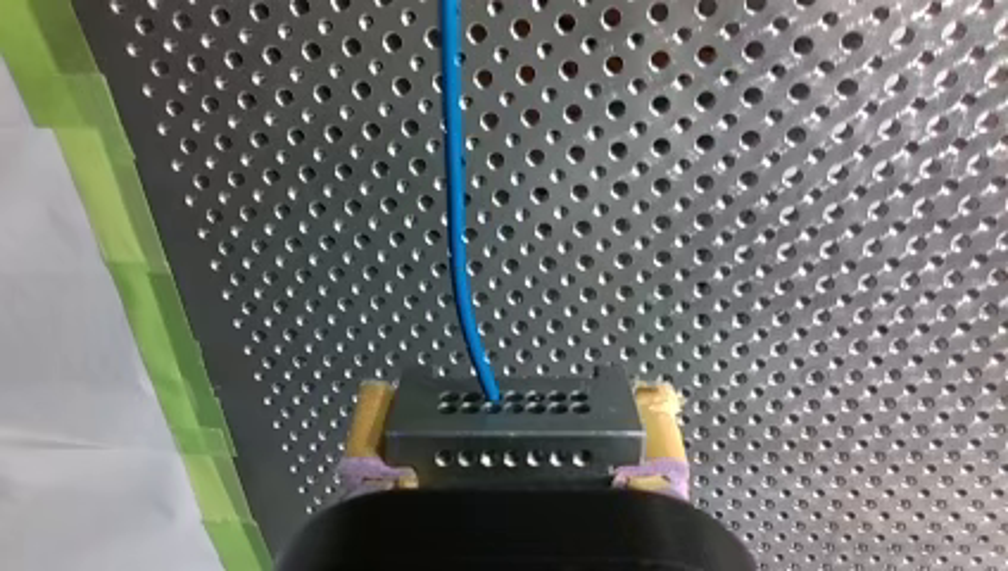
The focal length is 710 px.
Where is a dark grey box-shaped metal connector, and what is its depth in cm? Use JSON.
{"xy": [547, 436], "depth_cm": 11.3}
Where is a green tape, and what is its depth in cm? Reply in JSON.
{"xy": [43, 46], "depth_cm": 35.7}
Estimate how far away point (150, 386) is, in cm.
47.5
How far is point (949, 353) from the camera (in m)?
0.38
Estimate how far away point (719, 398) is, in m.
0.42
